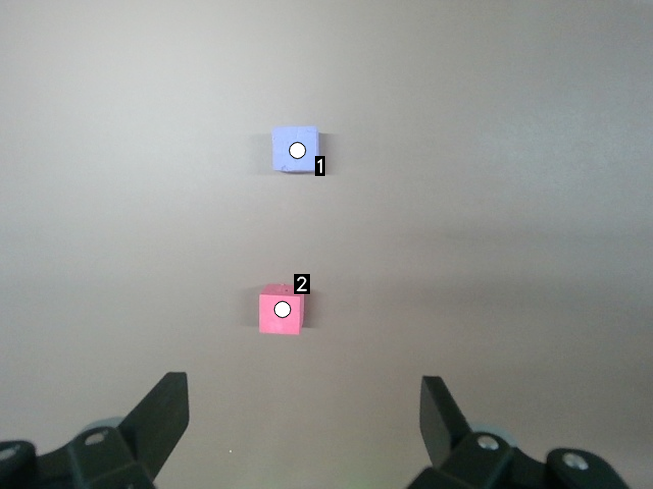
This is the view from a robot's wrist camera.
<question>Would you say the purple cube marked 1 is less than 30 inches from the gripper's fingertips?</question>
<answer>yes</answer>
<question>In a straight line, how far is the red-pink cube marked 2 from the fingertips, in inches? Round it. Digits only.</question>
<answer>16</answer>
